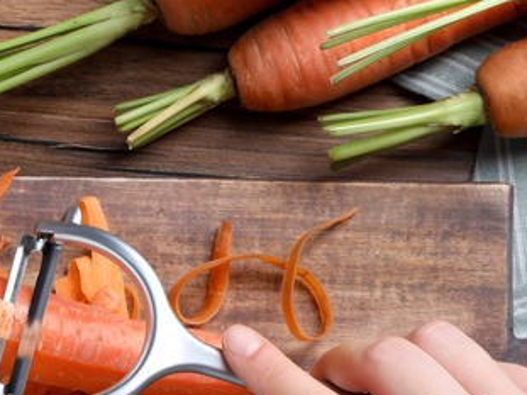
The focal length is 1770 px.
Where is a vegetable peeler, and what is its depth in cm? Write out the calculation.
Location: (151, 356)
Endpoints: (5, 299), (243, 383)
Apparent span = √((243 - 5)² + (383 - 299)²) = 252 px
Real span ≈ 8.8 cm
Depth = focal length × real span / apparent span = 1770 × 8.8 / 252 = 61.8 cm
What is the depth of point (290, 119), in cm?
72.1
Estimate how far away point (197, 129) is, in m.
0.719
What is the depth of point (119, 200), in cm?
69.4
